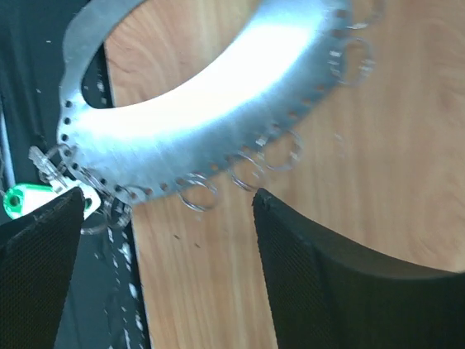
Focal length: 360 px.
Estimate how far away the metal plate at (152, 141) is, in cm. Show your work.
Actual size ≈ 15.0 cm
Opposite edges: (63, 78), (337, 78)
Size in pixels = 337 - 63 = 274 px
Depth = focal length × actual size / size in pixels = 360 × 15.0 / 274 = 19.7 cm
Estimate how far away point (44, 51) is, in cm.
20.3
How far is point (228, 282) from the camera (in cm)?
20.0
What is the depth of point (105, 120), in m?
0.20
